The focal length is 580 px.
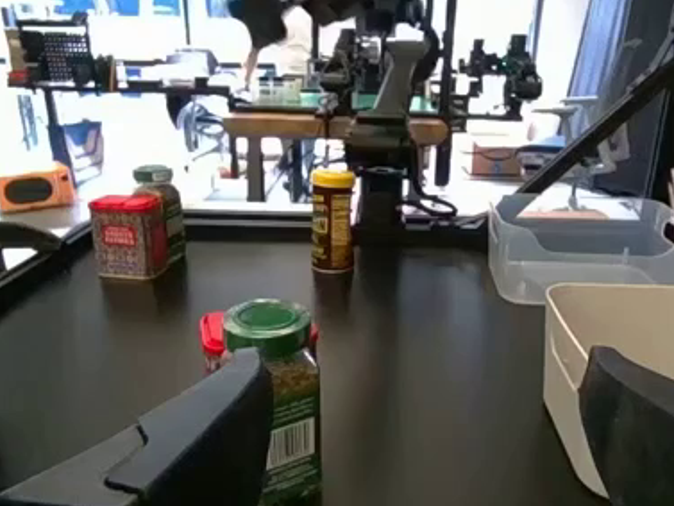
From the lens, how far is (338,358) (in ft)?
1.66

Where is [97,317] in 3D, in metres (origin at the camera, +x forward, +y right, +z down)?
(0.571, -0.231, 0.063)

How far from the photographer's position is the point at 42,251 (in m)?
0.69

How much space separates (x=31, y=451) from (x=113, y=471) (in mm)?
385

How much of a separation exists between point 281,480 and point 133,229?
0.40m

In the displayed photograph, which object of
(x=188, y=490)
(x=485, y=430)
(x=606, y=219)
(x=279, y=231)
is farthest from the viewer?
(x=279, y=231)

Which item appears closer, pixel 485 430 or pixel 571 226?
pixel 485 430

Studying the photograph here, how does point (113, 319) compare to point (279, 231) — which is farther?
point (279, 231)

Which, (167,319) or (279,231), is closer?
(167,319)

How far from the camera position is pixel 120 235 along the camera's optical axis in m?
0.64

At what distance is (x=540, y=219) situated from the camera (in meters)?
0.69

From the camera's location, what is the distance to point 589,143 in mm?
795

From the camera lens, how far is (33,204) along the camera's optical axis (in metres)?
3.28

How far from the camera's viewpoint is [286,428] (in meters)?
0.32

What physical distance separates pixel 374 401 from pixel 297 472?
4.99 inches

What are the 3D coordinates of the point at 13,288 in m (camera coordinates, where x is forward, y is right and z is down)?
(0.617, -0.335, 0.038)

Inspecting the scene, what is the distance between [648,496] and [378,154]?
27.16 inches

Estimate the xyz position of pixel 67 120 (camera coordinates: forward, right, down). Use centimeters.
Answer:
(338.5, -151.8, -74.3)

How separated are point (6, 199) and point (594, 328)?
3436mm

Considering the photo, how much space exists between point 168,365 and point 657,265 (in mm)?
497

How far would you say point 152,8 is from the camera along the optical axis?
3.64m

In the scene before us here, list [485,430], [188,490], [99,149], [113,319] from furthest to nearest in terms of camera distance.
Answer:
1. [99,149]
2. [113,319]
3. [485,430]
4. [188,490]

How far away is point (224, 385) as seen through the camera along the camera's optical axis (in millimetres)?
86
